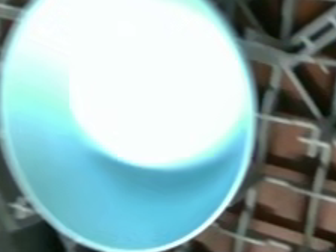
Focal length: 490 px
> Which is farther away in this picture, the bowl near 128,106 or point 50,232? Return JSON.
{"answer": "point 50,232"}
> point 178,249 further than 30 in from cam
Return JSON.
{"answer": false}
> dist point 208,142 to the bowl near 128,106? Answer in inches. Return JSON.
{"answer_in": 1.7}
> Which sits further from the lens, point 292,77 or point 208,142? Return JSON.
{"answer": "point 292,77"}
> Please report the distance between the lens and point 24,175. Answer in inches. Return JSON.
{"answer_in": 8.8}
> Tell me the distance from the viewpoint to point 198,85. Answer in inches. Return JSON.
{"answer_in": 8.5}
> Please estimate how far point 178,249 lies from point 292,77. Answer in inches. Return JSON.
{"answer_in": 5.2}
> What distance is point 165,74 from the camera at? Answer in inches. Return JSON.
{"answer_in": 8.7}
